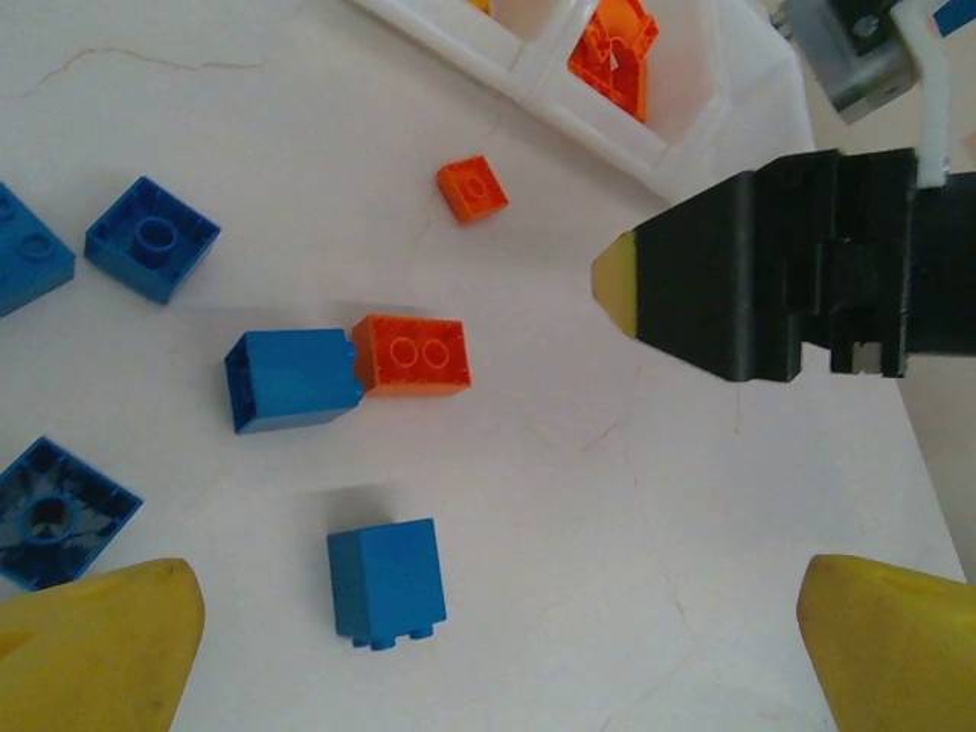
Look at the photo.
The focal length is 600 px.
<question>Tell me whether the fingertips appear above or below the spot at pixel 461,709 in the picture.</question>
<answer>above</answer>
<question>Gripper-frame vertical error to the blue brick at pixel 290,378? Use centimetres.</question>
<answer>down by 2.6 centimeters</answer>
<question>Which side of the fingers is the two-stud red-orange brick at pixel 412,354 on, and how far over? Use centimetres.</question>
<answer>left by 3.6 centimeters</answer>
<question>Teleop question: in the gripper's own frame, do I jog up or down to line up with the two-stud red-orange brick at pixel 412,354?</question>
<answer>down</answer>
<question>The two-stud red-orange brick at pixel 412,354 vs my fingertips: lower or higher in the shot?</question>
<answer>higher</answer>
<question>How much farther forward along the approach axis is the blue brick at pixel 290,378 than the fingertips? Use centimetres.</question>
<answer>12.3 centimeters</answer>
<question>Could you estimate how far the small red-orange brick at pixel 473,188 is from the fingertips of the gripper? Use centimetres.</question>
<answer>27.3 centimeters</answer>
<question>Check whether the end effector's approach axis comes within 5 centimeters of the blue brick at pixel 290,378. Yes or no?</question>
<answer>no</answer>
